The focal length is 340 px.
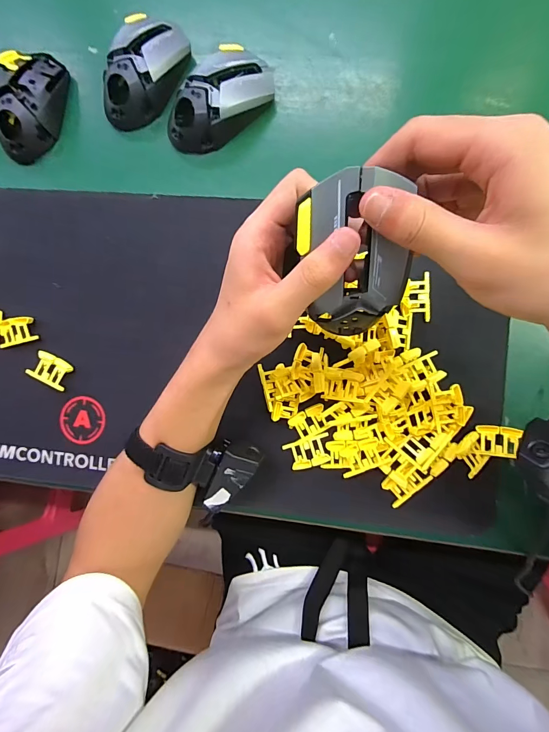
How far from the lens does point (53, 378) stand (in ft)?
1.136

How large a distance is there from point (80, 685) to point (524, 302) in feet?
1.078

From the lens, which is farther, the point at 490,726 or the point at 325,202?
the point at 490,726

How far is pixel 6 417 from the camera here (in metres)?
0.361

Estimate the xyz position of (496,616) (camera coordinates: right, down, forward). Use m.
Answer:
(0.313, 0.355, 0.484)

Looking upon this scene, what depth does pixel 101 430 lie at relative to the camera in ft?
1.143

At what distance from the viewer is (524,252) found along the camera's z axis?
0.146 metres

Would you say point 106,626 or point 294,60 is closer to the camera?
point 106,626

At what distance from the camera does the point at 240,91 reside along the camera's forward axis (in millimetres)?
338

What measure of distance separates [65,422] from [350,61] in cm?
47.7

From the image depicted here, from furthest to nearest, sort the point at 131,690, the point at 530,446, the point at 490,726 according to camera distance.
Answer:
the point at 490,726 → the point at 131,690 → the point at 530,446

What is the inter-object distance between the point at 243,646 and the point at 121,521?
169mm

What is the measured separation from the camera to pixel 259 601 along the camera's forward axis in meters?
0.432

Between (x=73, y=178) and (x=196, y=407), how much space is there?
1.054 feet

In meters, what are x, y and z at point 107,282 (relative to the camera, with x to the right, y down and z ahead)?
(-0.175, -0.087, 0.359)

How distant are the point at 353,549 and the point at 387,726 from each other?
0.754ft

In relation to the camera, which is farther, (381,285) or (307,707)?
(307,707)

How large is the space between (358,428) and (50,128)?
0.449m

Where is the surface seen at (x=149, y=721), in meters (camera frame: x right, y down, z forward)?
(-0.080, 0.228, 0.220)

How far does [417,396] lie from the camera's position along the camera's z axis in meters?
0.310

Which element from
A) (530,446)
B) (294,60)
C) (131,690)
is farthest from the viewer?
(294,60)

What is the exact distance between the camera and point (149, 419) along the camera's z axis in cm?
26.6

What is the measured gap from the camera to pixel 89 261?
1.165 feet
